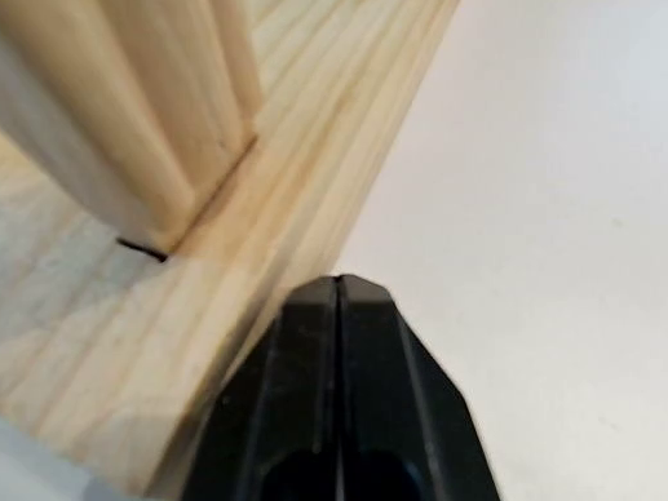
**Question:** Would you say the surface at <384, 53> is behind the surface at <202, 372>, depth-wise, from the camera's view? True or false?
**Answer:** True

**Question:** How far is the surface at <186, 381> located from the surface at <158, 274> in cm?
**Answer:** Roughly 2.5 centimetres

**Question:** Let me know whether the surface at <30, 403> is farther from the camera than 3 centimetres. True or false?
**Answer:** True

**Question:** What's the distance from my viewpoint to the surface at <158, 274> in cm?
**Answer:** Roughly 8.3 centimetres

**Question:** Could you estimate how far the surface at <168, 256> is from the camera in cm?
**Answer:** Roughly 8.5 centimetres

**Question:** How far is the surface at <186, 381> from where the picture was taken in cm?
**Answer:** Roughly 7.1 centimetres

